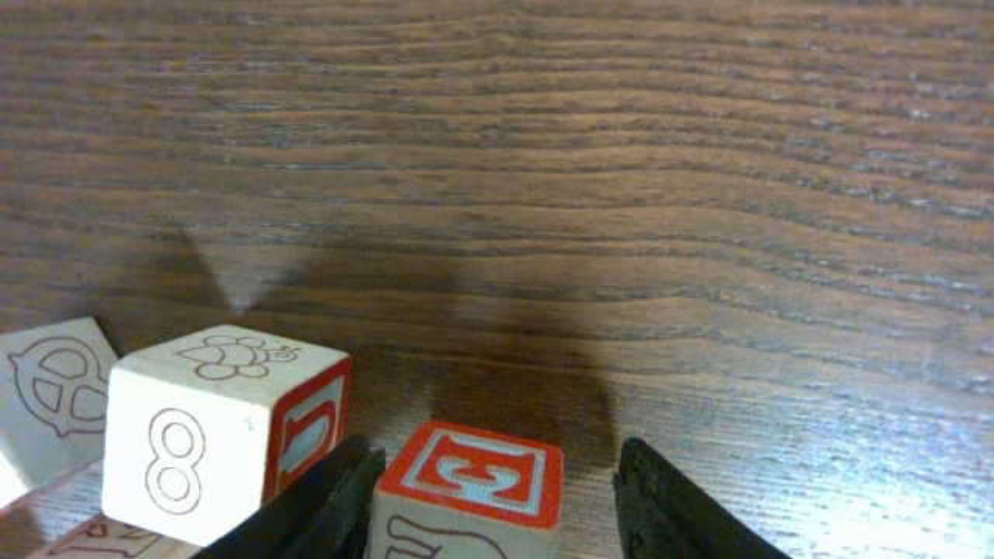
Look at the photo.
measured depth of the red-faced block at [468, 497] (cm): 7.7
